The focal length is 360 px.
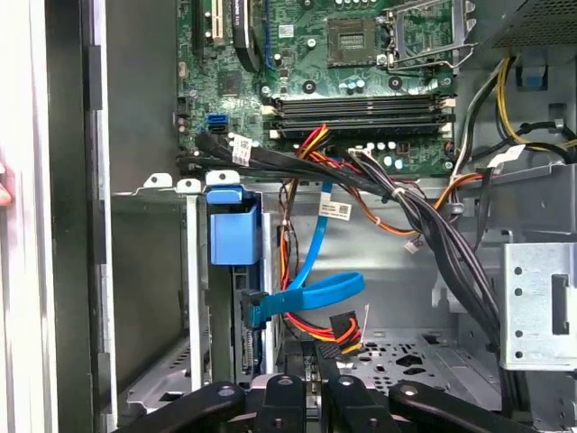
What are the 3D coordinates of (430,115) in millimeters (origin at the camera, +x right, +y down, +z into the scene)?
(123, -89, 304)

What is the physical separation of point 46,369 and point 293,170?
1.086 feet

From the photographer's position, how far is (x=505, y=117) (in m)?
0.279

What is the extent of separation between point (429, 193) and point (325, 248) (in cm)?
10.5

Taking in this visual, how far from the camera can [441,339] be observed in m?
0.319

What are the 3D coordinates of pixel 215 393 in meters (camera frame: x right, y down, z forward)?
(-0.022, 0.053, 0.110)

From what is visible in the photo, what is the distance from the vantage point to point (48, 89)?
0.559 ft

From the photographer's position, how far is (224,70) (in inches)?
12.69

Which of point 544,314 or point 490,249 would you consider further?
point 490,249

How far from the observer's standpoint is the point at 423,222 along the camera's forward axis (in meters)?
0.244

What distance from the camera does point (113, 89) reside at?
203 millimetres

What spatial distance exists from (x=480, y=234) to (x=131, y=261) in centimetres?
23.1

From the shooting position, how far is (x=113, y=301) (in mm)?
177

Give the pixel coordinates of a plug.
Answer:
[253, 312]

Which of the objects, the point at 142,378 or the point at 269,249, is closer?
the point at 269,249

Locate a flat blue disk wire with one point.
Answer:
[311,290]

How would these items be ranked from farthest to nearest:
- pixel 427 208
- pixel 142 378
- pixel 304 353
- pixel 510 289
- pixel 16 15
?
pixel 16 15 → pixel 427 208 → pixel 142 378 → pixel 510 289 → pixel 304 353

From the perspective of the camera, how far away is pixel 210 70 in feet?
1.059

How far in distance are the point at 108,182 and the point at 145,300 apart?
0.109 m
